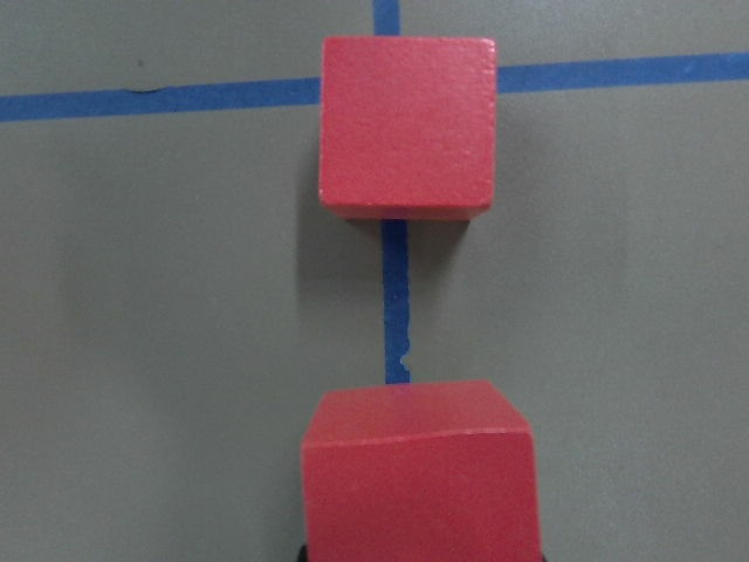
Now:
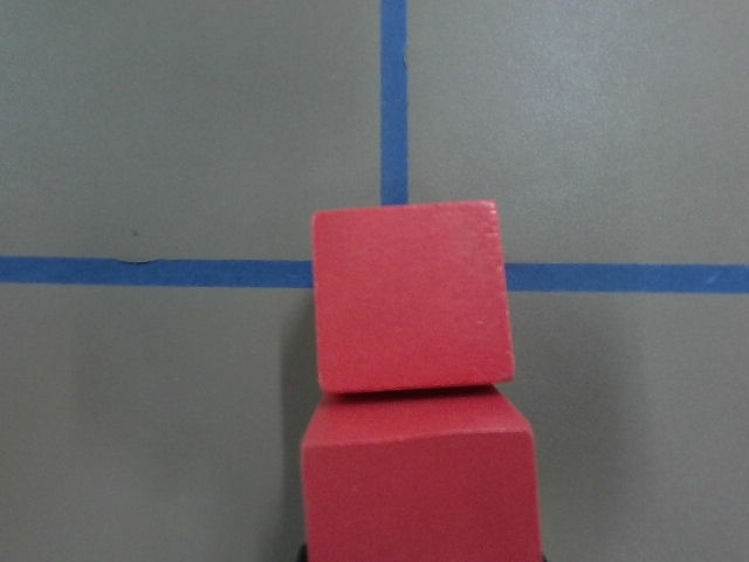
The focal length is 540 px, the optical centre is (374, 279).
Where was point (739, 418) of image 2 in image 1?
[707, 195]
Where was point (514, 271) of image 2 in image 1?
[503, 73]
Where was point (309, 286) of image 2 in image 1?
[312, 104]
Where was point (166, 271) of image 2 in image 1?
[175, 97]
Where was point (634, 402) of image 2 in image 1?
[614, 187]
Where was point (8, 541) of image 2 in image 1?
[65, 348]
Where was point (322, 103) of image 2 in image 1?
out of view
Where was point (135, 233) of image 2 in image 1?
[141, 63]
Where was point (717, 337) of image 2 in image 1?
[691, 124]
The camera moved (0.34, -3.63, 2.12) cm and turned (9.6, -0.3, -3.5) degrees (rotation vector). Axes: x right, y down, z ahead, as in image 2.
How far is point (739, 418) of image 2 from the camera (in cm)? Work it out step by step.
Match in image 1: (707, 195)
Lens distortion: small
With the camera's turn undone = (707, 195) rotated by (-9.6, 0.3, 3.5) degrees = (710, 306)
Shift in y = 306 − 418 = -112 px
Pixels from centre = 306 − 279 = 27 px
Depth = (focal length × move down − pixels from centre × move ahead) ÷ shift = (540 × (-3.63) − 27 × 2.12) ÷ (-112) = (-1960.2 − 57.24) ÷ (-112) = -2017.44 ÷ (-112) = 18.0 cm
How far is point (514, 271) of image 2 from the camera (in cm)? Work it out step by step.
Match in image 1: (503, 73)
Lens distortion: small
With the camera's turn undone = (503, 73) rotated by (-9.6, 0.3, 3.5) degrees = (509, 179)
Shift in y = 179 − 271 = -92 px
Pixels from centre = 179 − 279 = -100 px
Depth = (focal length × move down − pixels from centre × move ahead) ÷ shift = (540 × (-3.63) − (-100) × 2.12) ÷ (-92) = (-1960.2 − (-212)) ÷ (-92) = -1748.2 ÷ (-92) = 19.0 cm
